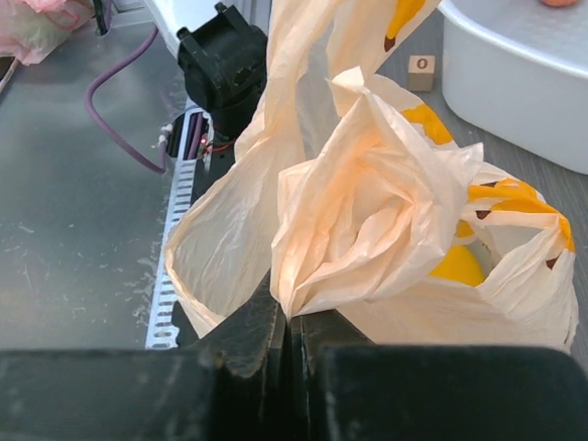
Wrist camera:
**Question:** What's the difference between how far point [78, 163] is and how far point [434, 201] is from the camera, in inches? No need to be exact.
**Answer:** 19 inches

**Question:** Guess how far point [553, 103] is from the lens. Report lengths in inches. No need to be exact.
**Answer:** 15 inches

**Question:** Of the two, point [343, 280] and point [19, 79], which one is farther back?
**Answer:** point [19, 79]

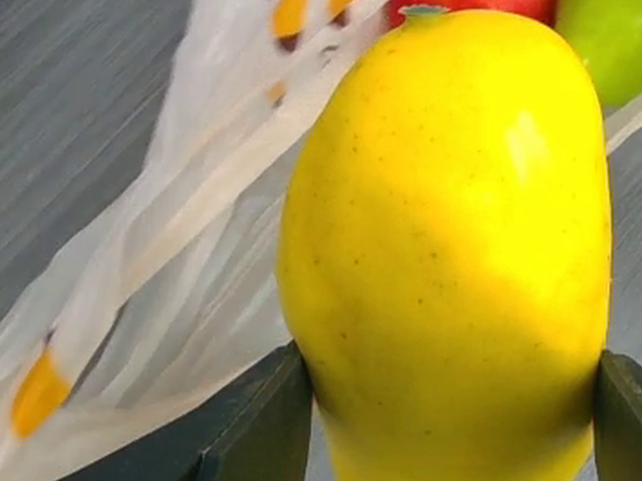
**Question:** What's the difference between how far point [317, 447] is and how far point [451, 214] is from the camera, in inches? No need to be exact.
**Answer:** 10 inches

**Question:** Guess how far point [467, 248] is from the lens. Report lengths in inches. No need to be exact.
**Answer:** 5 inches

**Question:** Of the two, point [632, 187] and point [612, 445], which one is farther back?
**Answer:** point [632, 187]

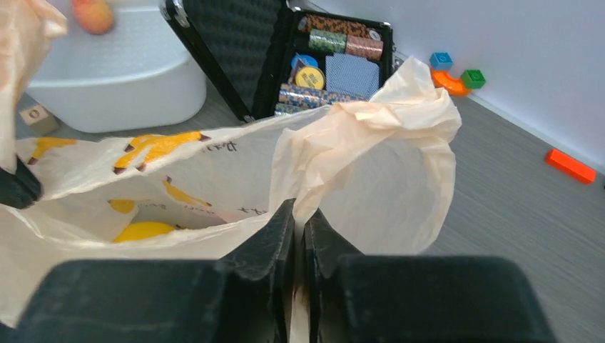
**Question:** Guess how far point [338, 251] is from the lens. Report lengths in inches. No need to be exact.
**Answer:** 3 inches

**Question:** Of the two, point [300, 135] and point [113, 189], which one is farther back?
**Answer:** point [113, 189]

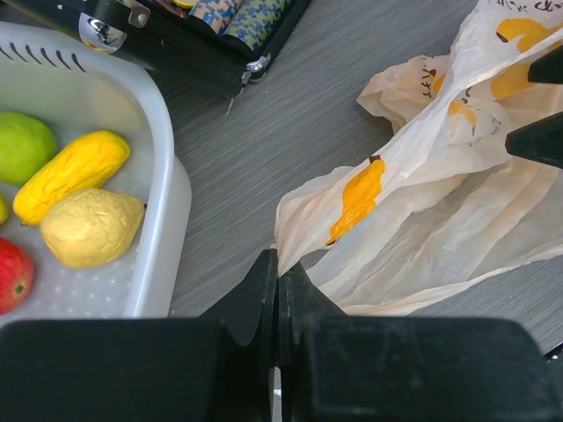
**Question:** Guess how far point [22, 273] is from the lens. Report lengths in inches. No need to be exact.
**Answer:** 14 inches

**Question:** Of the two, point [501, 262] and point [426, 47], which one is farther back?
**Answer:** point [426, 47]

